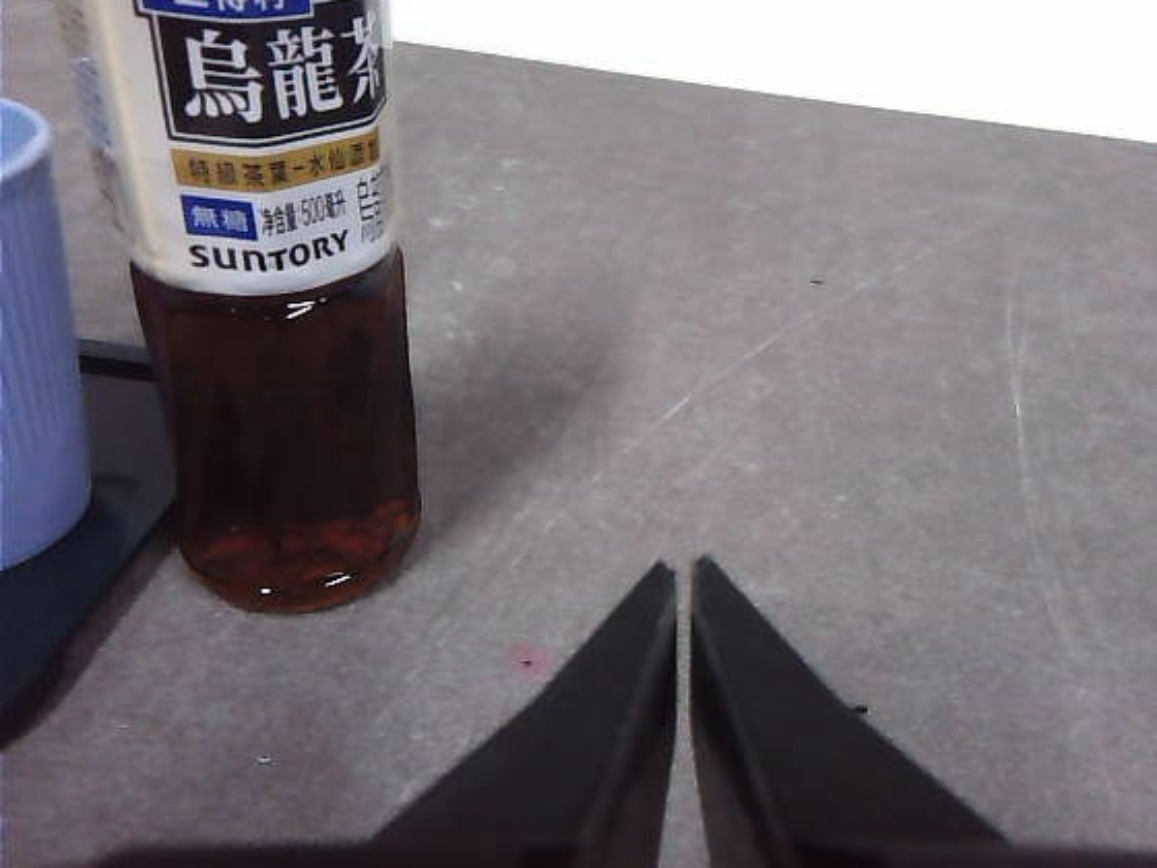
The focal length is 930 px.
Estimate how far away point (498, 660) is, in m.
0.248
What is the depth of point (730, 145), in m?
0.587
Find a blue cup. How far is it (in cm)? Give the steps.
Pixel: (44, 428)
Edge pixels: (45, 125), (45, 548)
Size in pixels = 548 - 125 = 423 px
Actual size ≈ 11.2 cm
Depth = focal length * actual size / size in pixels = 930 * 11.2 / 423 = 24.6 cm
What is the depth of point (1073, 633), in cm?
28.0
